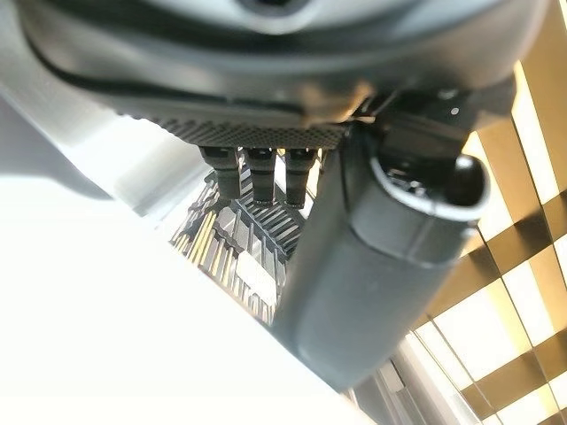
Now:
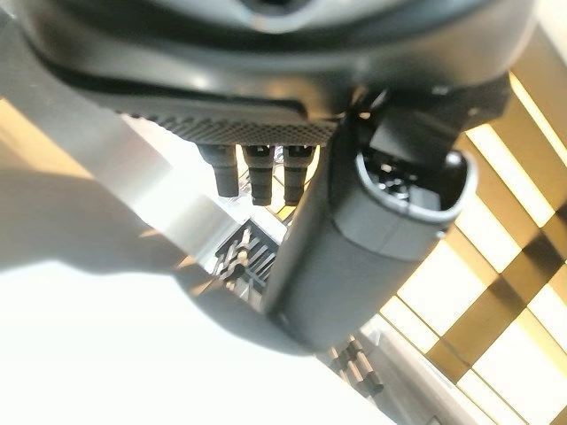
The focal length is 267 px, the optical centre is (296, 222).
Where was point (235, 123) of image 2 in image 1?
on the gripper
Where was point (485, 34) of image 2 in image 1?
on the gripper
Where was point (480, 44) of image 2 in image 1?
on the gripper
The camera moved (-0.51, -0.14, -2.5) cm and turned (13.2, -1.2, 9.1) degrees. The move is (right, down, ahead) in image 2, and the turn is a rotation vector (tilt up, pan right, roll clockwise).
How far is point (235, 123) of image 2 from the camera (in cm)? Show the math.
In image 1: it moves with the camera, so can't triangulate
Depth ~ 6.9 cm
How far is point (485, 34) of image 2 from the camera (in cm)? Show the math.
In image 1: it moves with the camera, so can't triangulate
Depth ~ 4.6 cm
